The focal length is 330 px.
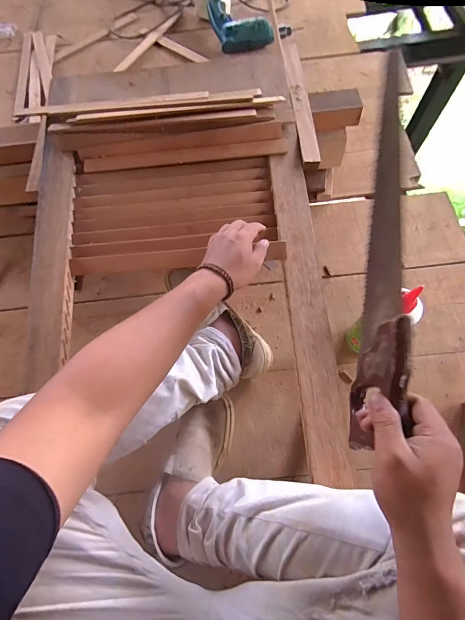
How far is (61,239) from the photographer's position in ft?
1.931

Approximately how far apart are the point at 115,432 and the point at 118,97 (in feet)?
2.152

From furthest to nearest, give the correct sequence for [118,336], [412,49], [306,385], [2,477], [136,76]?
[412,49]
[136,76]
[306,385]
[118,336]
[2,477]

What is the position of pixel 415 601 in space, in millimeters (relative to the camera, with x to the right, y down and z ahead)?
(150, 239, 276)

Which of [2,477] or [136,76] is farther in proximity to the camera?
[136,76]

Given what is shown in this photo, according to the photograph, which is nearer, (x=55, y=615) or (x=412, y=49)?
(x=55, y=615)

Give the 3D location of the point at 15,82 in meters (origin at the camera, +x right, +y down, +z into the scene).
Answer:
(-0.666, -0.700, 0.992)

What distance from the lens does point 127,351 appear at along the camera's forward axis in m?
0.328

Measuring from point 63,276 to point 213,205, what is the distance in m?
0.298

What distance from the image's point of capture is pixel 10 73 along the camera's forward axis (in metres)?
0.993

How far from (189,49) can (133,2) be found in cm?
36.6

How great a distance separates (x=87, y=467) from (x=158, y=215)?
457 millimetres

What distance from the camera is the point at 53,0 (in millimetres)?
1120

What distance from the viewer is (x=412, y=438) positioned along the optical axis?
29.9cm

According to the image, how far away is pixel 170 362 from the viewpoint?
1.254 feet

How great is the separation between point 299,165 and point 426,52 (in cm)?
103.7

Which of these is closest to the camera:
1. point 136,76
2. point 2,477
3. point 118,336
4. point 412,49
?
point 2,477

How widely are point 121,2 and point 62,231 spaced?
107.0 centimetres

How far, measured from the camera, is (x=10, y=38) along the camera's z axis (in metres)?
1.054

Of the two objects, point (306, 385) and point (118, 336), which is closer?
point (118, 336)

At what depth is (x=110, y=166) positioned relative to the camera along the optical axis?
24.81 inches

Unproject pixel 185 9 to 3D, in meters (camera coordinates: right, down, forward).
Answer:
(-0.153, -0.978, 1.060)

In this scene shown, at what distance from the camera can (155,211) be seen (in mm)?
608
